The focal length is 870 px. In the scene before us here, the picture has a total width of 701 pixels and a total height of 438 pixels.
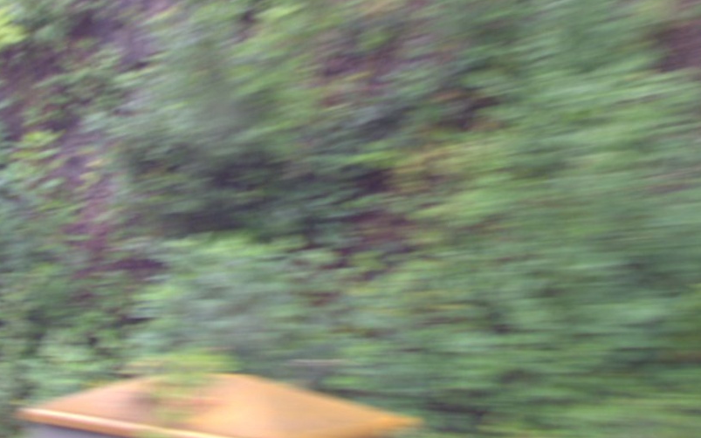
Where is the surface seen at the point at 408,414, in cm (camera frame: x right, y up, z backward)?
(31, -103, -482)

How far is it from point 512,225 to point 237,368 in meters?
2.66

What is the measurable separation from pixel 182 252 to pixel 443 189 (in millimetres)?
1992

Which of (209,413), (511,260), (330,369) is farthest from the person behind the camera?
(511,260)

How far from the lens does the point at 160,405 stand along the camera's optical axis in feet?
12.8

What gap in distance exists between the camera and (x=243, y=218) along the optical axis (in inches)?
267

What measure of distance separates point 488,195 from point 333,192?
151 cm

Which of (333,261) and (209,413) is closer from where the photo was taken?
(209,413)

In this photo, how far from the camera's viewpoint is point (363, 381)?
16.9ft

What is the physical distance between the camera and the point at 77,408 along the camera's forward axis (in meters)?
6.01

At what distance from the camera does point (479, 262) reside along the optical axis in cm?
589

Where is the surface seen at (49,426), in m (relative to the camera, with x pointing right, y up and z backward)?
(-1.87, -1.25, -5.17)

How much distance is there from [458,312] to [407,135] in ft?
6.27

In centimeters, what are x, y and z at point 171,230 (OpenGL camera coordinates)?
(-139, -8, -676)

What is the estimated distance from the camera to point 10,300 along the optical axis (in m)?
6.90

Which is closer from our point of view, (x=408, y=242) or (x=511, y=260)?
(x=511, y=260)

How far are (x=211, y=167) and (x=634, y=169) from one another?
319 centimetres

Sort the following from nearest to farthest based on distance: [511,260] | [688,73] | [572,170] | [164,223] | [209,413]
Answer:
1. [209,413]
2. [688,73]
3. [511,260]
4. [572,170]
5. [164,223]

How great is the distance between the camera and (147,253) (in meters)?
6.84

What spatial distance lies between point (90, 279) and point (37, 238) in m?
0.59

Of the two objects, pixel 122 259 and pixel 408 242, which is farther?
pixel 122 259

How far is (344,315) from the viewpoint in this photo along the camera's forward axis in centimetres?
551

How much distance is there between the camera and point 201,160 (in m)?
6.87
